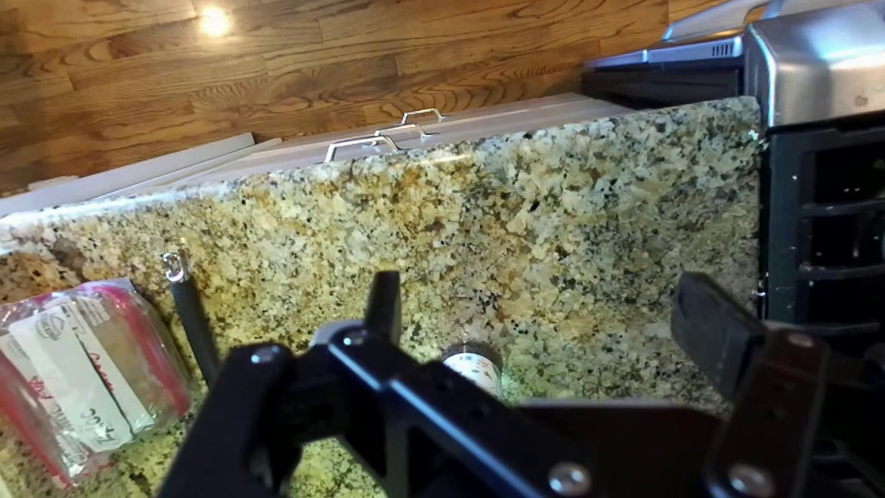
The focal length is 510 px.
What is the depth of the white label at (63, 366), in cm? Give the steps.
Real span ~ 15.6 cm
Edge pixels: (39, 313), (102, 451)
Span in pixels = sqrt((102 - 39)**2 + (451 - 313)**2) = 152 px
Depth = focal length * real span / span in pixels = 510 * 15.6 / 152 = 52.3 cm
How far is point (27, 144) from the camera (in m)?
1.578
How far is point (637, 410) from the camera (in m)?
0.095
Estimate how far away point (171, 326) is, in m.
0.550
